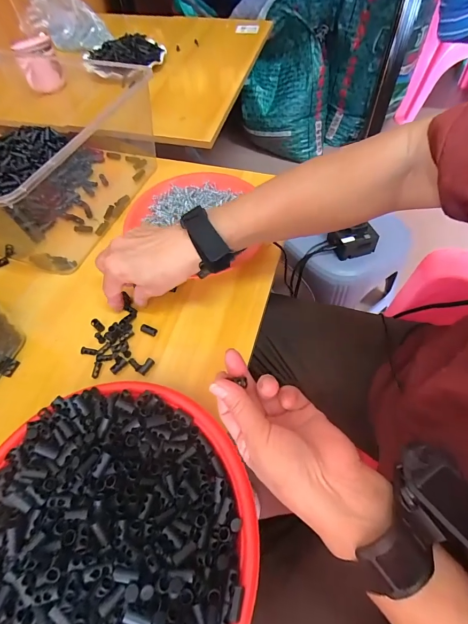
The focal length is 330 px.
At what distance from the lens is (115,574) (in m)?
0.244

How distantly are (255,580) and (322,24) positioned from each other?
59.23 inches

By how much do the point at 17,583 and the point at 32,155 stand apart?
55.1cm

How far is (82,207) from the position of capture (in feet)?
1.596

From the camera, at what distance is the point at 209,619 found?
23.9cm

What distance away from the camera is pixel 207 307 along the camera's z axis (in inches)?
15.79

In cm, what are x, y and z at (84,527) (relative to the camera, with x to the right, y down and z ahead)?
(-10.9, 15.5, 25.8)

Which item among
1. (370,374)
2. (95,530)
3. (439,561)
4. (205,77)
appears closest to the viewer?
(439,561)

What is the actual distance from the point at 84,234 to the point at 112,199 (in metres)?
0.074

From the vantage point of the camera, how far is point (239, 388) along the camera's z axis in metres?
0.266

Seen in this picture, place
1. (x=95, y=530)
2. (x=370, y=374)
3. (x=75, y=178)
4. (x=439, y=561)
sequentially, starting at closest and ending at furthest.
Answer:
(x=439, y=561)
(x=95, y=530)
(x=370, y=374)
(x=75, y=178)

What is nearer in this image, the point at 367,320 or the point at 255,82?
the point at 367,320

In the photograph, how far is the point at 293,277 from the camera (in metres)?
0.700

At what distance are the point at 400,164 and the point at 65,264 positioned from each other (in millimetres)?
408

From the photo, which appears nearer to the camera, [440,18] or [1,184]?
[1,184]

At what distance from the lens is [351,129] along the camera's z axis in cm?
131.3

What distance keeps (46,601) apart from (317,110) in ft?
4.729

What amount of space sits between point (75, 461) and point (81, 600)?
85 mm

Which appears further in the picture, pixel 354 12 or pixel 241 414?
pixel 354 12

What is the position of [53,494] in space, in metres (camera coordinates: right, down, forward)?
(-0.138, 0.138, 0.269)

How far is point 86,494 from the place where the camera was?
0.270 meters

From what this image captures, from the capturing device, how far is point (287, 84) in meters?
1.167

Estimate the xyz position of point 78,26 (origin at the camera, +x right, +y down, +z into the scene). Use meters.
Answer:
(-0.392, -0.720, 0.776)
